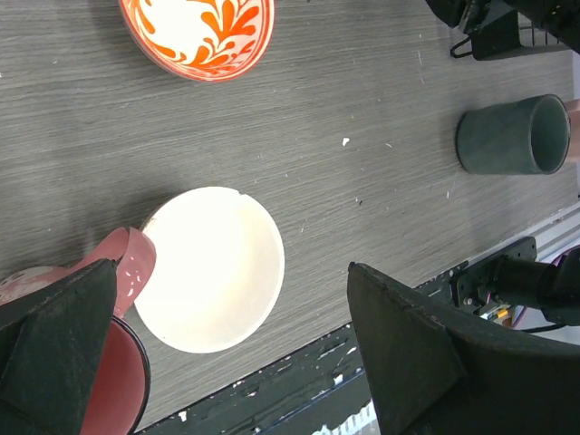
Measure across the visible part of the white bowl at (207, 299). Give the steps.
Real span ≈ 11.5 cm
Edges: (204, 352), (218, 186)
Apparent span = √((218 − 204)² + (352 − 186)²) = 167 px
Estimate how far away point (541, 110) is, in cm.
44.8
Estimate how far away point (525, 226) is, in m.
0.589
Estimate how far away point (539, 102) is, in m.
0.423
